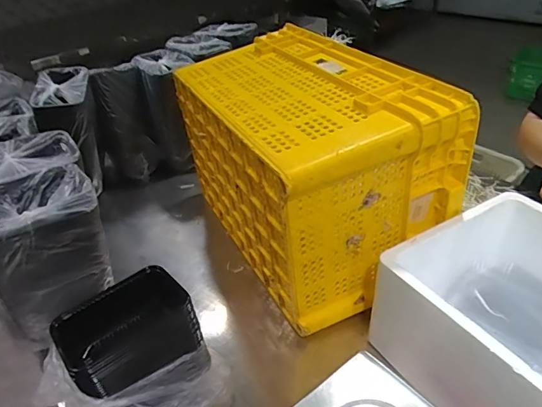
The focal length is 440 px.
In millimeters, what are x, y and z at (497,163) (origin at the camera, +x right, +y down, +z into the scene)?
(853, -153, 1730)

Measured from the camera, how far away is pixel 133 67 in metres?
1.187

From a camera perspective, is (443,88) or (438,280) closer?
(443,88)

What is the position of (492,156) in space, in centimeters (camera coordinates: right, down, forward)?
(84.1, -17.9, 174.4)

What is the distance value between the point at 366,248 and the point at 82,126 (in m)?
0.754

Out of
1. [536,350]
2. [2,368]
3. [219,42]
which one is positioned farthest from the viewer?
[2,368]

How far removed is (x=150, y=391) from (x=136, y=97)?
81.6cm

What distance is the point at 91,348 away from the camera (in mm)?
635

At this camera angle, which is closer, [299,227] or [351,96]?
[299,227]

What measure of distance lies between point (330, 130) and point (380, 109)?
8.4cm

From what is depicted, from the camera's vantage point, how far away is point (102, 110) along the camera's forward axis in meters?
1.119

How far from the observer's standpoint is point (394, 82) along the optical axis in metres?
0.740

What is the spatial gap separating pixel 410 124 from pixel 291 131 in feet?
0.553

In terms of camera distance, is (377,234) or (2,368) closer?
(377,234)

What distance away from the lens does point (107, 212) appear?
1209 mm

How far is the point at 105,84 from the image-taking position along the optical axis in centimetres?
113.4

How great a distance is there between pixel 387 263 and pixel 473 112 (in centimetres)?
25.1

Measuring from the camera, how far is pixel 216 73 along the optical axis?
0.910 meters

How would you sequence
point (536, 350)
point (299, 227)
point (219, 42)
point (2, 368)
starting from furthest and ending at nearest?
point (2, 368)
point (219, 42)
point (536, 350)
point (299, 227)

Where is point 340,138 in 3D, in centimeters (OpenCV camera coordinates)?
(10.0, -9.4, 64.5)

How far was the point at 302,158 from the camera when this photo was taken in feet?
2.006

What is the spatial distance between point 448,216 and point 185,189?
732 millimetres

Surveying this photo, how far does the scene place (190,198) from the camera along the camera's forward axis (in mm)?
1248
